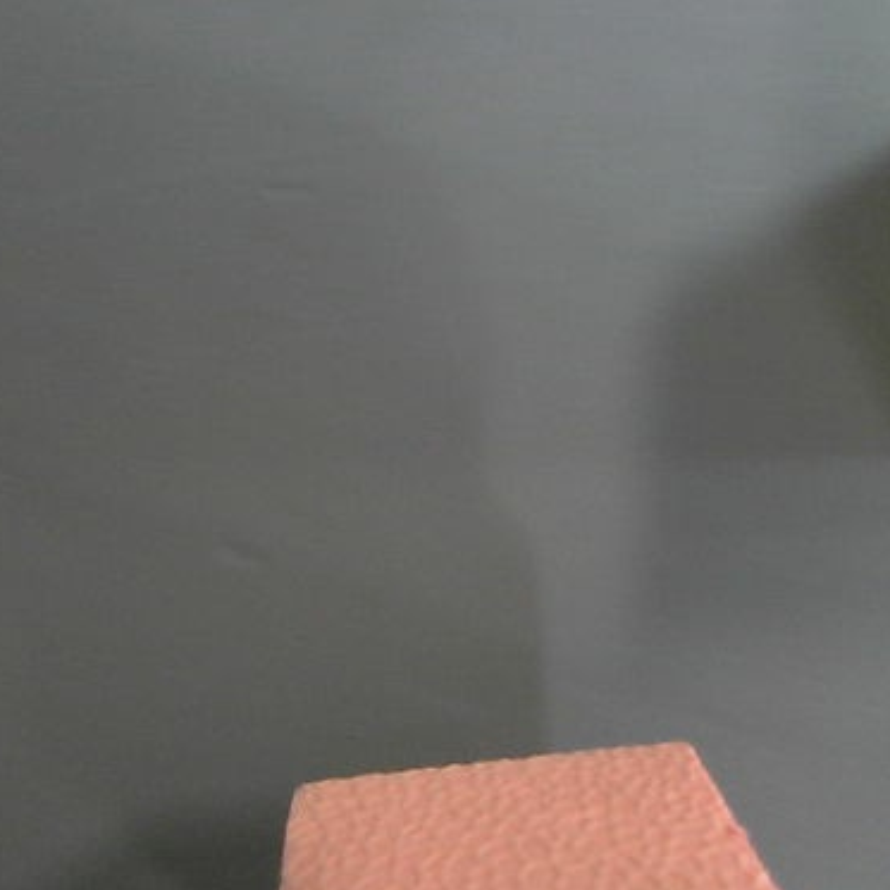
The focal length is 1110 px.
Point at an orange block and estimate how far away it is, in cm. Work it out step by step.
Position in the image: (609, 850)
Endpoints: (285, 848), (750, 848)
Apparent size = 750 - 285 = 465 px
Physical size ≈ 5.8 cm
Distance = focal length × physical size / apparent size = 1110 × 5.8 / 465 = 13.8 cm
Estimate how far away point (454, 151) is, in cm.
20.1
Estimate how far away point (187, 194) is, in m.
0.197
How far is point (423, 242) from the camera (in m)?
0.201
